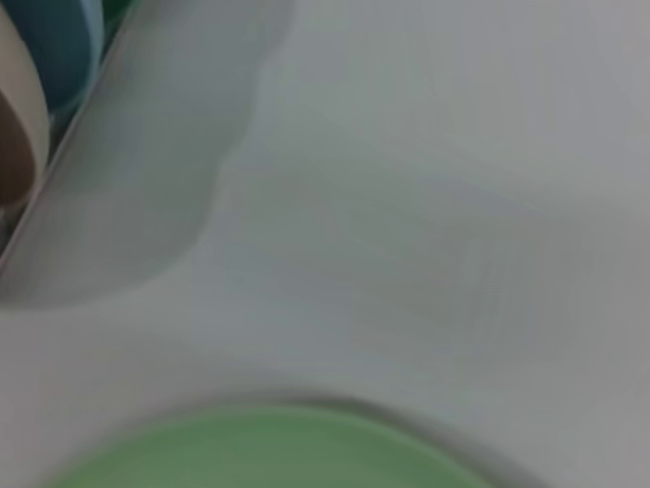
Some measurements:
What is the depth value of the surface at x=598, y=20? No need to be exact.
about 32 cm
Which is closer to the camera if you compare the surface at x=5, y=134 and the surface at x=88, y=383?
the surface at x=5, y=134
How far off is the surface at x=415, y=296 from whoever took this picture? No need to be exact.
about 30 cm
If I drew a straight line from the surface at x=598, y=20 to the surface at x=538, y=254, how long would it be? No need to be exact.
about 9 cm
